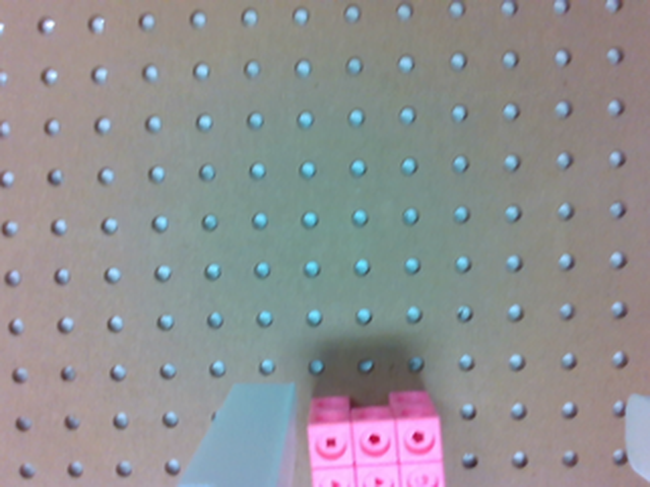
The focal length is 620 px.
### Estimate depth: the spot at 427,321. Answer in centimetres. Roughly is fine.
I'd estimate 31 centimetres.

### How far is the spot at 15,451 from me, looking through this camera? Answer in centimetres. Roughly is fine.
Around 32 centimetres.

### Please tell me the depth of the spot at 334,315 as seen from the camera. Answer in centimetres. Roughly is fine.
32 centimetres, roughly.

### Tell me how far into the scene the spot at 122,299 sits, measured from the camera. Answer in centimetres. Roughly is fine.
I'd estimate 32 centimetres.

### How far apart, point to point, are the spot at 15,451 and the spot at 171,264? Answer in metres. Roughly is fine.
Close to 0.13 metres.

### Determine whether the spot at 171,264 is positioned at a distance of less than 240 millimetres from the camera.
no

